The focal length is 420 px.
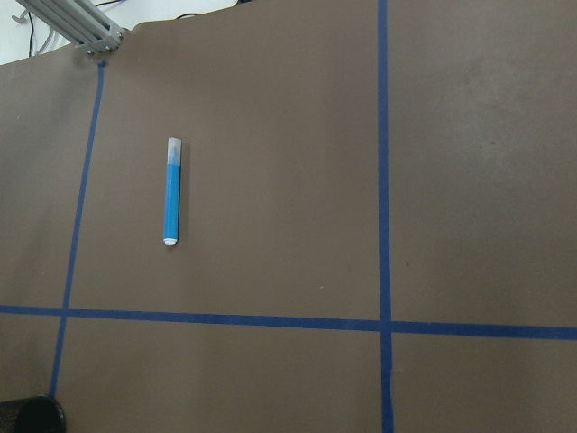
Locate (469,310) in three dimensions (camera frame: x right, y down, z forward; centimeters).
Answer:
(15.7, 8.4, 36.3)

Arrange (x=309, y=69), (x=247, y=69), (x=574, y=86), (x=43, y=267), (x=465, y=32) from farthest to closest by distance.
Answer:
(x=43, y=267), (x=247, y=69), (x=309, y=69), (x=465, y=32), (x=574, y=86)

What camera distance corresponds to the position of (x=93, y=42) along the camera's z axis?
0.595m

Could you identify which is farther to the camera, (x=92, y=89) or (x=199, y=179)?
(x=92, y=89)

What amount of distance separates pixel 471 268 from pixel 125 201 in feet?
1.360

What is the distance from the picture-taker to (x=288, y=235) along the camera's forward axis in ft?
1.450

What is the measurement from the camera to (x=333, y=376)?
0.397m

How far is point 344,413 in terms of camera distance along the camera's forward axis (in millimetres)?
386

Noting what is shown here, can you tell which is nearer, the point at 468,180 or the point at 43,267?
the point at 468,180

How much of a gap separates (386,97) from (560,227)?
0.200 m

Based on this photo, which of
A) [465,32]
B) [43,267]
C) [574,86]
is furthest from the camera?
[43,267]

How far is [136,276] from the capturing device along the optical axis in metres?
0.509

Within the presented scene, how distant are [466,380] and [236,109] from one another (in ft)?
1.222

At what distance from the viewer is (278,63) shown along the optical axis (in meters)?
0.490

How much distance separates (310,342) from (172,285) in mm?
180

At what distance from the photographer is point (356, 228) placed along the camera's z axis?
415 mm

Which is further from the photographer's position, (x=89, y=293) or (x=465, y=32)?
(x=89, y=293)

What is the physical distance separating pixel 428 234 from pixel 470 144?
0.092 metres

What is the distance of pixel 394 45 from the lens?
0.438 meters

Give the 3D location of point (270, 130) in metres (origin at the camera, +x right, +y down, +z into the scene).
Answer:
(-0.020, -0.097, 0.476)

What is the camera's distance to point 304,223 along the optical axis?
43.8cm

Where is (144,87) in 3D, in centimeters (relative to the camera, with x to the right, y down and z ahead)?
(-19.6, -17.4, 56.6)

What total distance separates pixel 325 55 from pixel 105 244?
36.1cm
